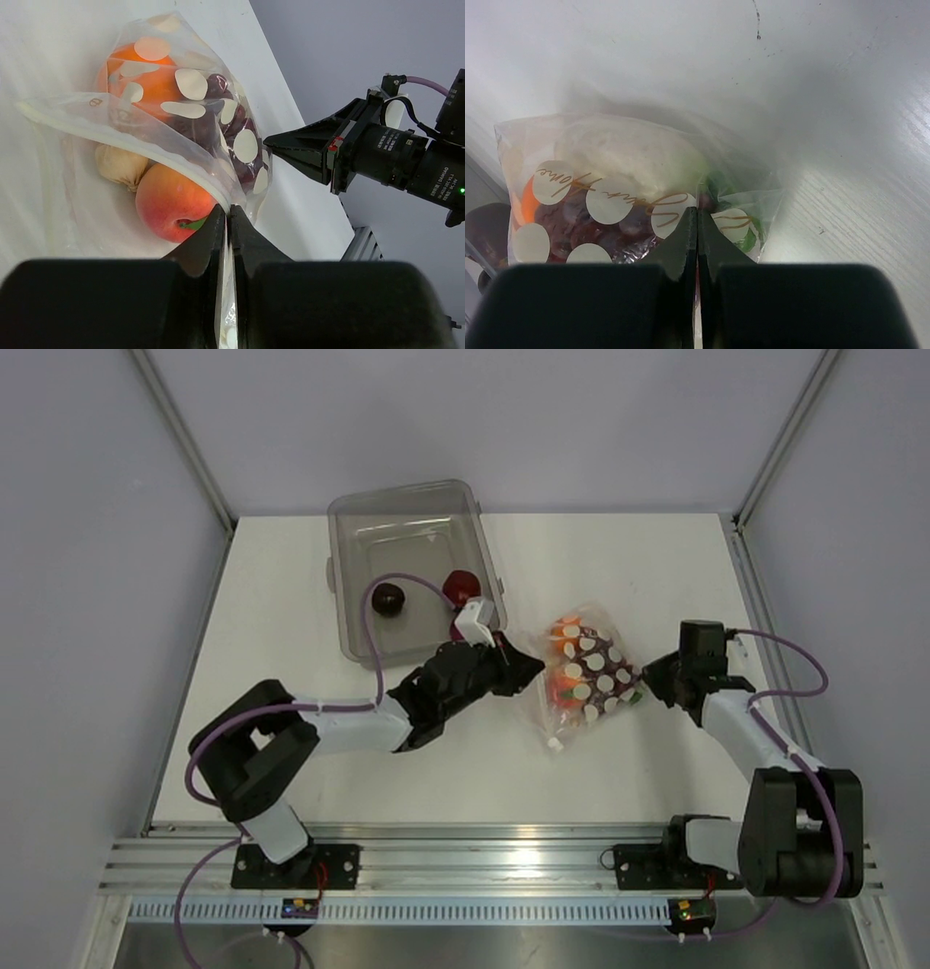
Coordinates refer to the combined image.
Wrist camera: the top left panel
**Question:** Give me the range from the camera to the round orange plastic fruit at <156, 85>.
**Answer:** I'd say 21.8 centimetres.

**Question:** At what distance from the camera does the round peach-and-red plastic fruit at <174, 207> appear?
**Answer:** 21.8 centimetres, roughly.

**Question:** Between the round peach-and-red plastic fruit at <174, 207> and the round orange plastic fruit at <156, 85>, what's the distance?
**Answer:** ~9.5 centimetres

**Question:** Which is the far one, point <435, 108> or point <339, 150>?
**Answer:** Point <435, 108> is the more distant one.

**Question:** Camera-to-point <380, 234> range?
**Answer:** The camera is 63.9 centimetres from point <380, 234>.

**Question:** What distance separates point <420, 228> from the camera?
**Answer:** I'd say 59.0 centimetres.

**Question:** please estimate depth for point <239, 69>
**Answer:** Roughly 45.8 centimetres from the viewpoint.

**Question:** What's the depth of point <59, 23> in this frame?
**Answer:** About 26.5 centimetres from the camera.

